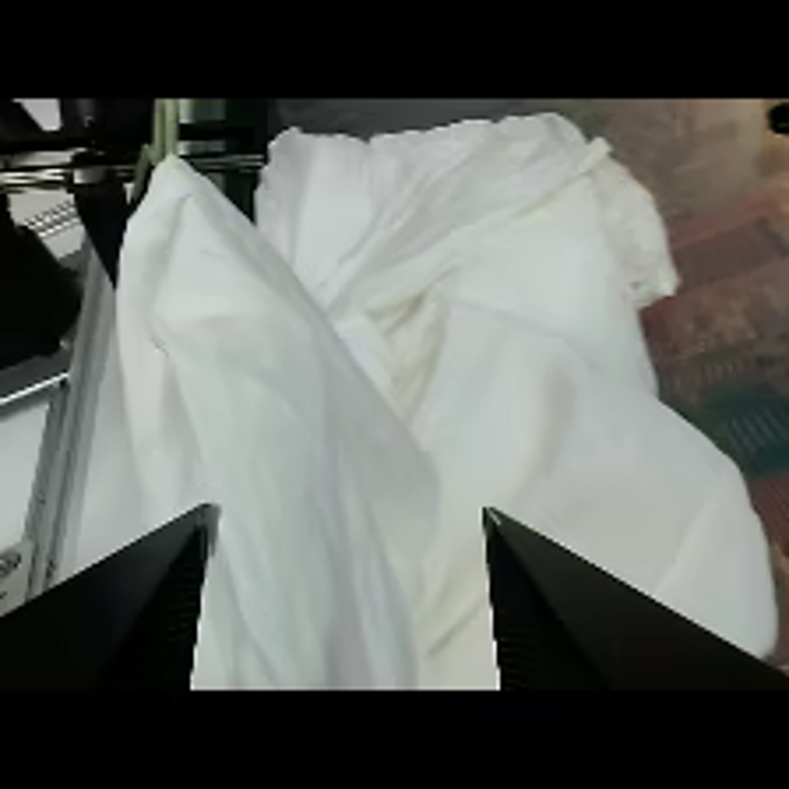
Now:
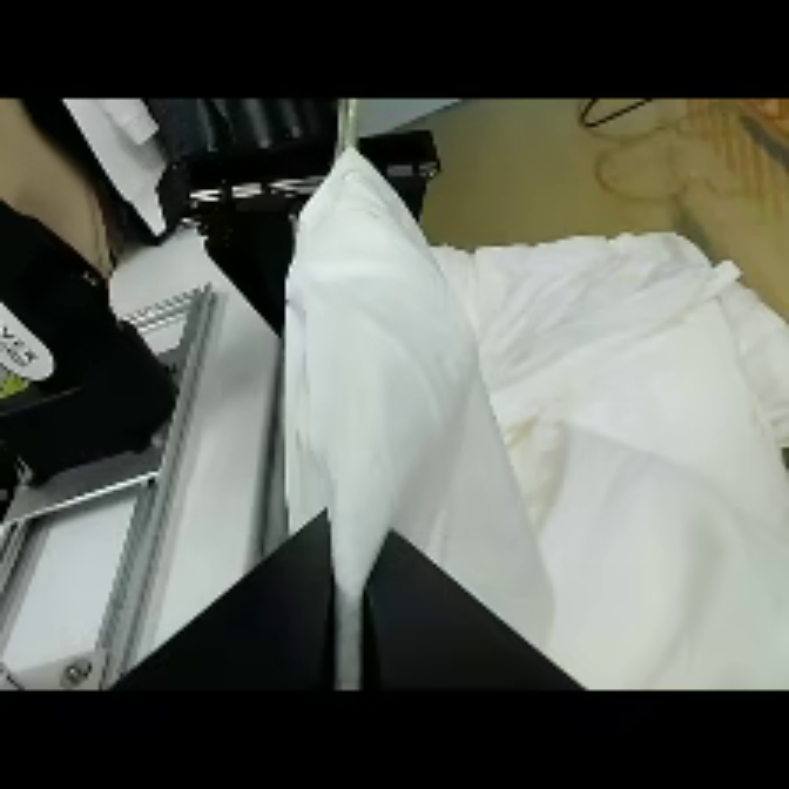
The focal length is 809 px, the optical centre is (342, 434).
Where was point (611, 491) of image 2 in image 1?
[486, 352]
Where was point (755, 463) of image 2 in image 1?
[618, 324]
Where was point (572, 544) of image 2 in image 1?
[453, 401]
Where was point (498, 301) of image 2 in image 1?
[390, 185]
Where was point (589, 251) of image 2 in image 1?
[475, 133]
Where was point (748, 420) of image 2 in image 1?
[613, 286]
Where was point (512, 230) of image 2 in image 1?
[406, 117]
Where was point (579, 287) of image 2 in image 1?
[464, 168]
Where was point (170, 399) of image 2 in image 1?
[74, 304]
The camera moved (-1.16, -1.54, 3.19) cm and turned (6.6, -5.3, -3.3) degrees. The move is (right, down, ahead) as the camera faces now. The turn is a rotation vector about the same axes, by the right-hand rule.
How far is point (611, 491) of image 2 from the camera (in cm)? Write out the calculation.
Same point in image 1: (486, 352)
Lens distortion: small
Corrected for the turn = (486, 352) rotated by (-6.6, 5.3, 3.3) degrees = (566, 455)
Disparity in x = 566 − 611 = -45 px
Pixels from centre = 566 − 342 = 224 px
Depth = (focal length × move right − pixels from centre × move ahead) / disparity = (809 × (-1.16) − 224 × 3.19) / (-45) = (-938.44 − 714.56) / (-45) = -1653 / (-45) = 36.7 cm
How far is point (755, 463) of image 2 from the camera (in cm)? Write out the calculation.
Same point in image 1: (618, 324)
Lens distortion: small
Corrected for the turn = (618, 324) rotated by (-6.6, 5.3, 3.3) degrees = (705, 434)
Disparity in x = 705 − 755 = -50 px
Pixels from centre = 705 − 342 = 363 px
Depth = (focal length × move right − pixels from centre × move ahead) / disparity = (809 × (-1.16) − 363 × 3.19) / (-50) = (-938.44 − 1157.97) / (-50) = -2096.41 / (-50) = 41.9 cm
